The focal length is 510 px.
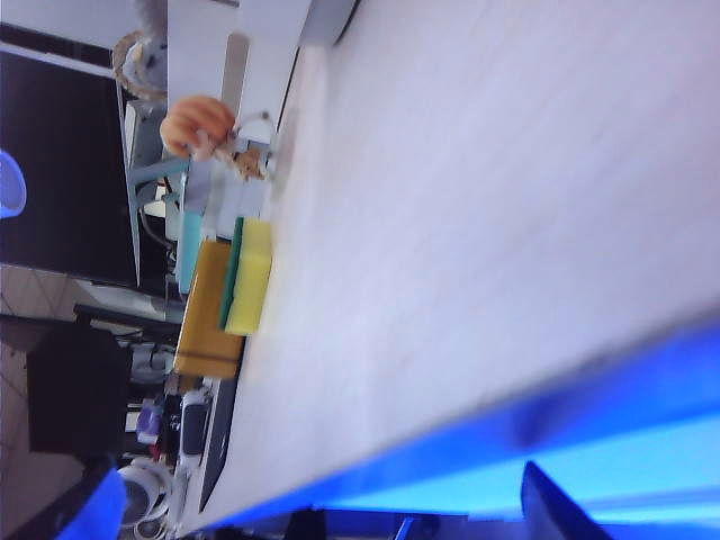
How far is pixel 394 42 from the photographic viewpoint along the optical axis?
0.157 m

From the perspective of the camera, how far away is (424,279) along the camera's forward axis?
0.102 metres

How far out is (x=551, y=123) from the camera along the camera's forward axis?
69 millimetres

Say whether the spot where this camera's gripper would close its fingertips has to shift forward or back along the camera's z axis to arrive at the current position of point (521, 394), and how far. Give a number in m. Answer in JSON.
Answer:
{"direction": "back", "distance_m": 0.029}

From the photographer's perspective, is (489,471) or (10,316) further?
(10,316)

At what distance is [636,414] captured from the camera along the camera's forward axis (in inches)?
2.46

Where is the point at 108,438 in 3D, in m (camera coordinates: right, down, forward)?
(-1.003, 0.660, 2.000)

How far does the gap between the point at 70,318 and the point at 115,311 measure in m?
0.114

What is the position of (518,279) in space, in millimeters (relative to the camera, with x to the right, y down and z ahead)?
(21, 2, 70)

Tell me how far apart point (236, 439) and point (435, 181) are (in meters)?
0.383

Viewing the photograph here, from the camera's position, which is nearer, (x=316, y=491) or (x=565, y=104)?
(x=565, y=104)

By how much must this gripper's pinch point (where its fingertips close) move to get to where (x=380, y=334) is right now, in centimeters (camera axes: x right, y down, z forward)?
(1.2, -2.1, 2.6)

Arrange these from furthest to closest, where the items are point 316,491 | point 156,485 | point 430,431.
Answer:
point 156,485, point 316,491, point 430,431

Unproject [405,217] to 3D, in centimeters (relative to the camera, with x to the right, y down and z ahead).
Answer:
(0.9, -1.2, 11.9)

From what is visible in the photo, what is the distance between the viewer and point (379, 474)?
0.425 feet

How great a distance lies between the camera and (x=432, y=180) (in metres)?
0.107

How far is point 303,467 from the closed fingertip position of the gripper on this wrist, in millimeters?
87

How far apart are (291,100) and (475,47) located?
426mm

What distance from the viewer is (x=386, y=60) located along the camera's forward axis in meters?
0.163

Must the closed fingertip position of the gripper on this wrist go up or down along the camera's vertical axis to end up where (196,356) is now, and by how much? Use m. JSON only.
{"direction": "down", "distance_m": 0.049}

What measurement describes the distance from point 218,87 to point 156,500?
2.095 meters

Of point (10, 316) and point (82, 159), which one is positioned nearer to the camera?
point (82, 159)

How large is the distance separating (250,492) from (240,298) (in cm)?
16.2

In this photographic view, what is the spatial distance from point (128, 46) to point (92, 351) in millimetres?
1280

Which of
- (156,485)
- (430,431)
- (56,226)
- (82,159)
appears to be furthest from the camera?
(156,485)

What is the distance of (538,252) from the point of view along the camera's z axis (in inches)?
2.64

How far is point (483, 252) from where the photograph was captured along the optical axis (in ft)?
0.266
